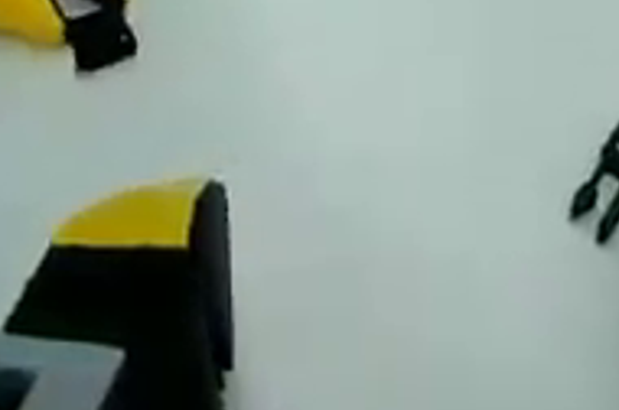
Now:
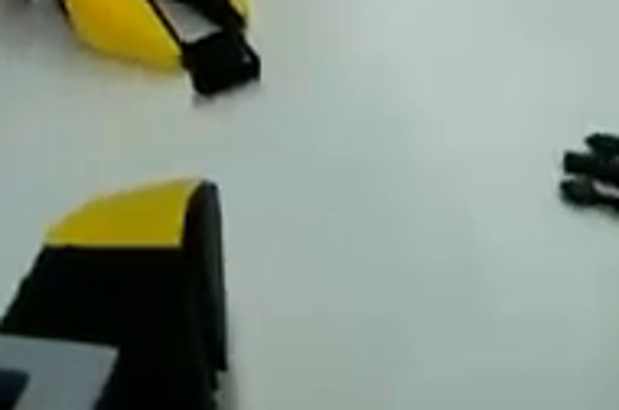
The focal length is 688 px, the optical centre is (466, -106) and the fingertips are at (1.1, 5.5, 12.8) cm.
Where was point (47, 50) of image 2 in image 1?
out of view
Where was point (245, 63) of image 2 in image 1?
[123, 41]
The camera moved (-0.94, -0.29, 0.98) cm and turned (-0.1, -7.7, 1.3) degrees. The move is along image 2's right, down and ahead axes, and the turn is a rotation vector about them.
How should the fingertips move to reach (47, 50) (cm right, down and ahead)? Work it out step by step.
In image 1: out of view, so can't triangulate
Depth ≈ 21.3 cm
Right of the camera ≈ -15.3 cm
Down from the camera ≈ 5.7 cm
From the fingertips = (right, down, depth) − fingertips = (-15.3, 5.7, 21.3) − (1.1, 5.5, 12.8) = (-16.4, 0.2, 8.5) cm
Is that point where the fingertips would close? no
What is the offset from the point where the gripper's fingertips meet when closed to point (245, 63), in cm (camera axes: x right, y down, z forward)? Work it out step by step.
In image 1: (123, 41)
Lens distortion: too large to triangulate
Depth ≈ 18.4 cm
Right of the camera ≈ -6.2 cm
Down from the camera ≈ 4.8 cm
From the fingertips = (right, down, depth) − fingertips = (-6.2, 4.8, 18.4) − (1.1, 5.5, 12.8) = (-7.3, -0.7, 5.6) cm
Is that point where the fingertips would close? no
